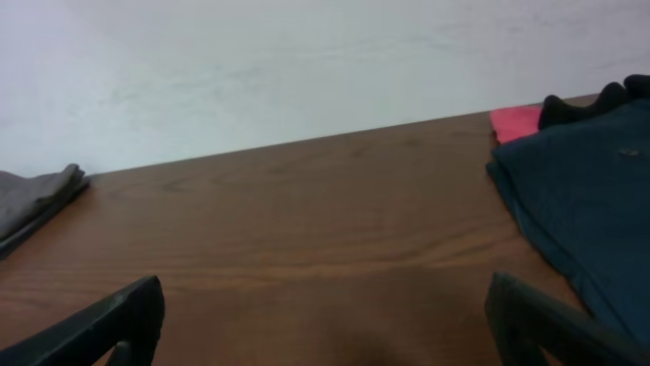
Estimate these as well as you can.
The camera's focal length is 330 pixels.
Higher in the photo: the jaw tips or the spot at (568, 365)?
In the photo, the jaw tips appear higher than the spot at (568, 365).
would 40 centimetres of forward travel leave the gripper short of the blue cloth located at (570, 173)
No
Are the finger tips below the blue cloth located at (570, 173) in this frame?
Yes.
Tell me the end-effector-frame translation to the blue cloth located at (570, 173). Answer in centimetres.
The hand-frame displacement from the fingertips to the blue cloth located at (570, 173) is 24.4 centimetres right, 5.6 centimetres down and 22.8 centimetres forward.
